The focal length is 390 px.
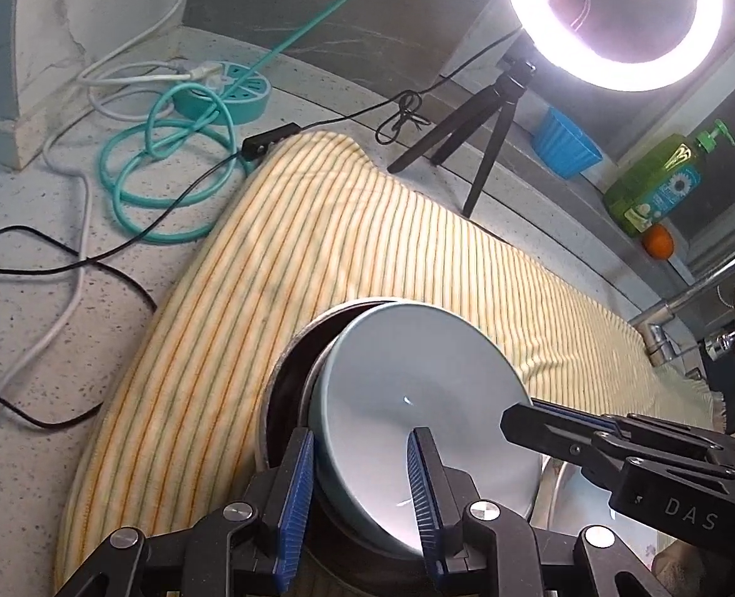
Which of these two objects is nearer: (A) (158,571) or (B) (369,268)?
(A) (158,571)

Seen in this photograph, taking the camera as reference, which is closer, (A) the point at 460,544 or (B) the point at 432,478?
(A) the point at 460,544

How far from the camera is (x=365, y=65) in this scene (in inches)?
17.05

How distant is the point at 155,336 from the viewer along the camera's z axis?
194mm

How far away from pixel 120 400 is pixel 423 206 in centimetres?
31.6

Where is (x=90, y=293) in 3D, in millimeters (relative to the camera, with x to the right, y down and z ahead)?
(-191, -9, 216)

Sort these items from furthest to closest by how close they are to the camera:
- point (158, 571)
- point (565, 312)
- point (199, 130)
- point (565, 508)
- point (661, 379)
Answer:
1. point (661, 379)
2. point (565, 312)
3. point (199, 130)
4. point (565, 508)
5. point (158, 571)

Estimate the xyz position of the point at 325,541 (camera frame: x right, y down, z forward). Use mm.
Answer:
(-15, 87, 118)

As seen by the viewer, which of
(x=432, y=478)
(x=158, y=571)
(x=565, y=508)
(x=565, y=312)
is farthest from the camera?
(x=565, y=312)

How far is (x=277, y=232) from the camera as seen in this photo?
0.27 meters

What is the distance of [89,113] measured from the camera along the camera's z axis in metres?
0.30

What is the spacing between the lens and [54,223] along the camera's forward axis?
0.23 metres

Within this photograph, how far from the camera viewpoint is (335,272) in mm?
277

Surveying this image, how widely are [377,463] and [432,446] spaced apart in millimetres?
43

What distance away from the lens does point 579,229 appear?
1.786ft

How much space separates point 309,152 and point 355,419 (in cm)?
27.4

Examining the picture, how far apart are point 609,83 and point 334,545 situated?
1.518ft

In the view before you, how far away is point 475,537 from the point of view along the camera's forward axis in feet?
0.22

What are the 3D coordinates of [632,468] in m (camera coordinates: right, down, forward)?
(0.088, 0.053, 0.095)

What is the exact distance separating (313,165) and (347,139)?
0.250 feet

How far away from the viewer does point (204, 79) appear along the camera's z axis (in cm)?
31.7

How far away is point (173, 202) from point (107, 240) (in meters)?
0.06

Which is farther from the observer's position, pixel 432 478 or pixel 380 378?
pixel 380 378
